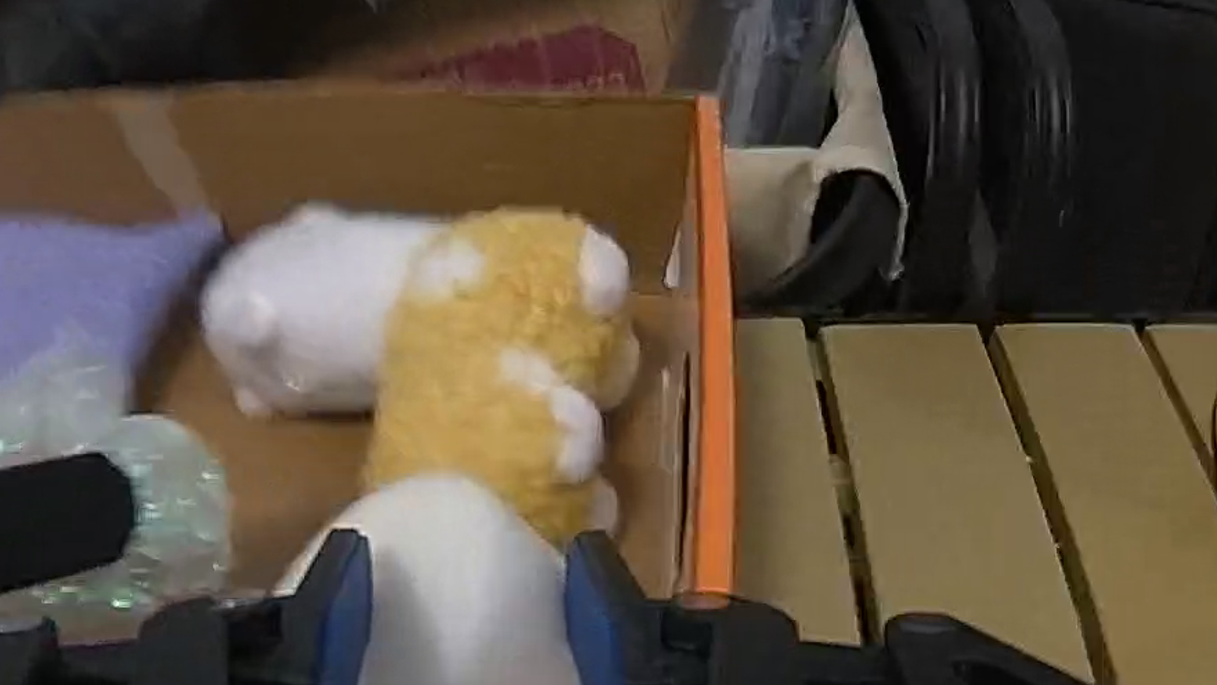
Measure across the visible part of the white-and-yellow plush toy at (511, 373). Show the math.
Real size ≈ 6.0 cm
Opposite edges: (383, 354), (628, 391)
Size in the image = √((628 - 383)² + (391 - 354)²) = 248 px
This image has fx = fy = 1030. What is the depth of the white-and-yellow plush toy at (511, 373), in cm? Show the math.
Distance = focal length × real size / size in the image = 1030 × 6.0 / 248 = 24.9 cm
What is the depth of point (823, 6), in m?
0.391
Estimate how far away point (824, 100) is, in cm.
38.0
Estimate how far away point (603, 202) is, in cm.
30.3
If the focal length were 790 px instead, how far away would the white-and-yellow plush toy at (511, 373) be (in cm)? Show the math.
Distance = focal length × real size / size in the image = 790 × 6.0 / 248 = 19.1 cm
